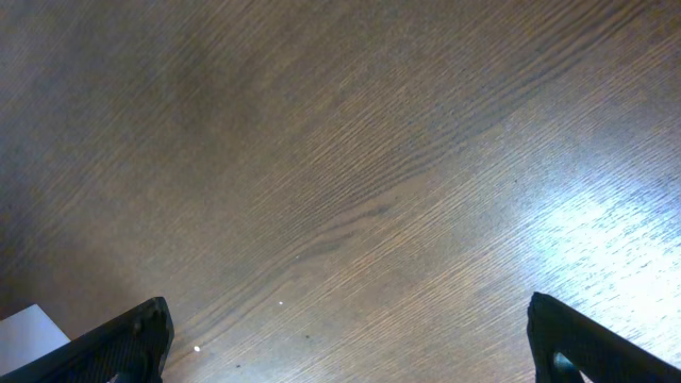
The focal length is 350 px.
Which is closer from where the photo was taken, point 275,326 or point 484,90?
point 484,90

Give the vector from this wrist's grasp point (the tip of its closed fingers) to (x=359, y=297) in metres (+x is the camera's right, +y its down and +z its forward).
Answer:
(0.018, 0.055, 0.196)

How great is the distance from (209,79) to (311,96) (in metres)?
0.083

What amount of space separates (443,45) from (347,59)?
69 millimetres

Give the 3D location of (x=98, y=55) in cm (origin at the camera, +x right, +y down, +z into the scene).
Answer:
(-19.6, -11.0, 28.0)

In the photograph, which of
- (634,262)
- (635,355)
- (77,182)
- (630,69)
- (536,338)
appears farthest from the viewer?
(77,182)

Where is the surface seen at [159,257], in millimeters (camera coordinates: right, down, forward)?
(-161, 61, 310)

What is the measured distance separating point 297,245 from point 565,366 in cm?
22.9

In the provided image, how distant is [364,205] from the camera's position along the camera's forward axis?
10.81 inches

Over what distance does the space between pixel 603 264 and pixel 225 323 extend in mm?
316

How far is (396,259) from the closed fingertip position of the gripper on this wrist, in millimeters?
192

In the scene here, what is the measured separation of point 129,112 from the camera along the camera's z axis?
286 millimetres

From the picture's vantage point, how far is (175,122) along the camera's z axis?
283 mm

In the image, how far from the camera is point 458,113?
0.826ft

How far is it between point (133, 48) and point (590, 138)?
35.4cm

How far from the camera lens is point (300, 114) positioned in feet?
0.877

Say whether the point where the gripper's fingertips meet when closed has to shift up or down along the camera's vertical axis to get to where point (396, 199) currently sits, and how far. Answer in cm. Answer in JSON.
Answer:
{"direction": "up", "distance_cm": 2.8}

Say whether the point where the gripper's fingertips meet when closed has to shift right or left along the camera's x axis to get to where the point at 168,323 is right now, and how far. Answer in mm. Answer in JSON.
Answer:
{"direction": "left", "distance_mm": 44}

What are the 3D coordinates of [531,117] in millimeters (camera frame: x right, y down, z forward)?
(139, -52, 246)

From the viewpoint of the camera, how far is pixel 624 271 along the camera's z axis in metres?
0.258

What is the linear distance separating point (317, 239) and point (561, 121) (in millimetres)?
202

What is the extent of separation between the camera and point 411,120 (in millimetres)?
257

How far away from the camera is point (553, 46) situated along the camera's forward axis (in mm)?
235

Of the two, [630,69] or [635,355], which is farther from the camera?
[630,69]

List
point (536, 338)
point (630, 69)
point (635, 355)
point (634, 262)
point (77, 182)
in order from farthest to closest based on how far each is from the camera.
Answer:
point (77, 182), point (634, 262), point (630, 69), point (536, 338), point (635, 355)

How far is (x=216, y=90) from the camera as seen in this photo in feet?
0.895

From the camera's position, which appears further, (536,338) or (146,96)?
(146,96)
